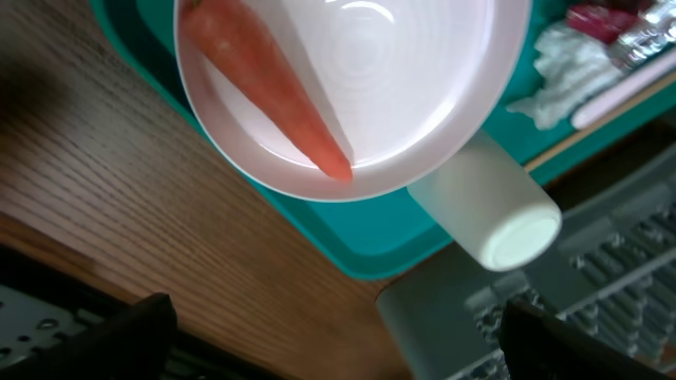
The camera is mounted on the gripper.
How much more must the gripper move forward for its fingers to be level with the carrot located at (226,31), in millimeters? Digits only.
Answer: 83
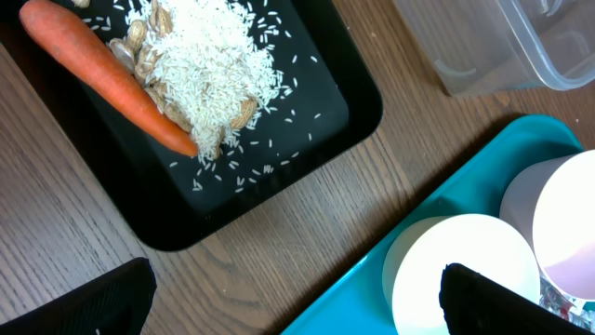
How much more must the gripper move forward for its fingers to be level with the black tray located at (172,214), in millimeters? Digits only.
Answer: 117
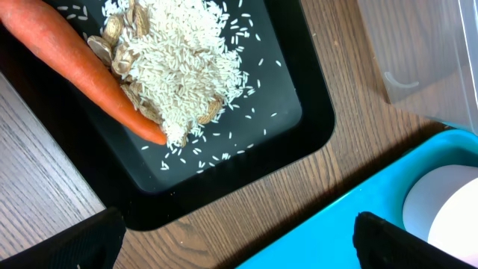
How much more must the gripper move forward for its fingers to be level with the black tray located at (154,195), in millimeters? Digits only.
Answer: 103
